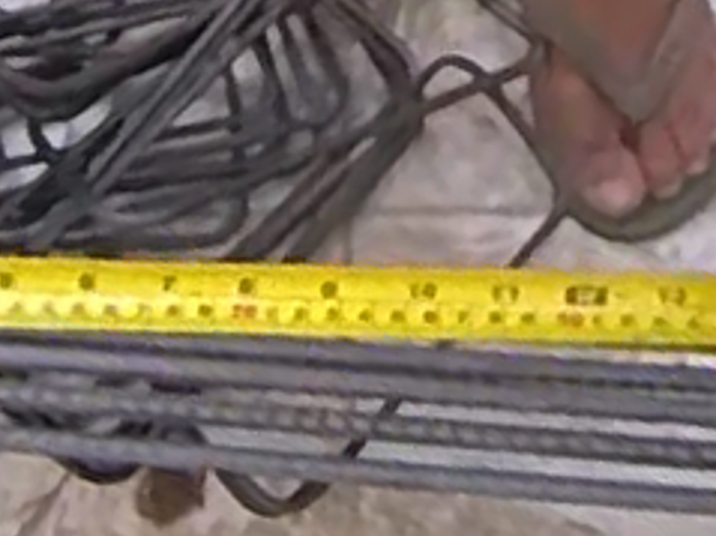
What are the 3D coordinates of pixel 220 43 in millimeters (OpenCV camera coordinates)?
(-67, -108, 840)

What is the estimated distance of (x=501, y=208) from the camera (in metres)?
0.895

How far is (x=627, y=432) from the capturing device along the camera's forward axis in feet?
2.277

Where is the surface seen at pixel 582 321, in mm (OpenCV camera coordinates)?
(68, 16, 543)

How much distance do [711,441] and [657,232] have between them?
0.731 ft

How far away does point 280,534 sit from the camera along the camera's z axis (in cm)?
82.7

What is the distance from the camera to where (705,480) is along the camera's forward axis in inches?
27.01

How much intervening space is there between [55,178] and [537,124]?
0.246 metres

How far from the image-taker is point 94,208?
83.4 cm

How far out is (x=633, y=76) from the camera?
0.890 m

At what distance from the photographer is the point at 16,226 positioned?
2.653ft

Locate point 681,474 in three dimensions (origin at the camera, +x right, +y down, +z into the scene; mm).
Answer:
(124, 79, 687)

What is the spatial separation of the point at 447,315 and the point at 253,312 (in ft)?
0.198

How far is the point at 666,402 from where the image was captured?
0.689 m

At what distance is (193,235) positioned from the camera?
865 millimetres
